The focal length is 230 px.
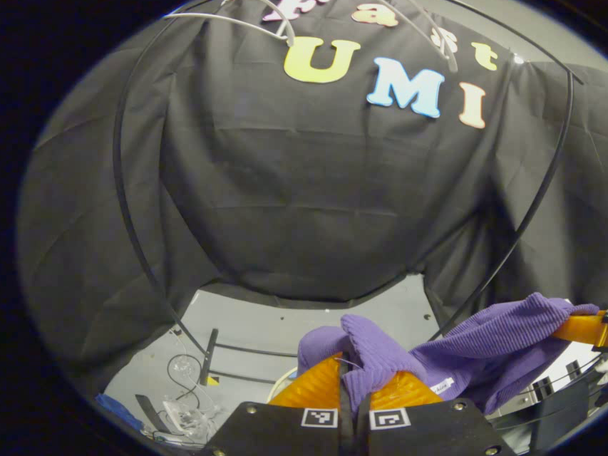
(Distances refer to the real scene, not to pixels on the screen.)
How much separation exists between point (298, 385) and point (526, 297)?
1.152 m

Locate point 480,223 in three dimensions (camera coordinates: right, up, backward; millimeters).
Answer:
(977, 43, -997)

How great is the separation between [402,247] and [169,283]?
46.59 inches

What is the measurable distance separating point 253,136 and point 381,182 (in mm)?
604

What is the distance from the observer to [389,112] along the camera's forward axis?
822 mm

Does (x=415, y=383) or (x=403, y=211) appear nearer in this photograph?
(x=415, y=383)

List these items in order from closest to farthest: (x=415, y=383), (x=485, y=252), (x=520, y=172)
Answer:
1. (x=415, y=383)
2. (x=520, y=172)
3. (x=485, y=252)

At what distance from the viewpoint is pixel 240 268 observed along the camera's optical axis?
43.29 inches

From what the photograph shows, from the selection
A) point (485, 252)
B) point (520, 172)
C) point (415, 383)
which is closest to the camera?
point (415, 383)

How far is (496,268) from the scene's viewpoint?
40.2 cm

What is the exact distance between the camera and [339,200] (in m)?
0.985

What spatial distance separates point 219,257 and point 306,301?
1.641 ft

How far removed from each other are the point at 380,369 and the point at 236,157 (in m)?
0.951

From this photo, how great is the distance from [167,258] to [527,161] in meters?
1.797

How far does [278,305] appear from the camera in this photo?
103.6cm

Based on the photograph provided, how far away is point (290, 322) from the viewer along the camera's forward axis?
95.3cm

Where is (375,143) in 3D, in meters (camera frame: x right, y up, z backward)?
(0.291, 0.420, -0.886)

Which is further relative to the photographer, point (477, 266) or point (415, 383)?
point (477, 266)

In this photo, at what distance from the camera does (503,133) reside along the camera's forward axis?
0.772 m

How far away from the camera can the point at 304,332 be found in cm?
91.2

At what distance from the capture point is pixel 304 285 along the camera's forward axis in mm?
1112

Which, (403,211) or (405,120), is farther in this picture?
(403,211)

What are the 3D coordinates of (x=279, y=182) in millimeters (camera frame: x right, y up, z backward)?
(-107, 215, -942)
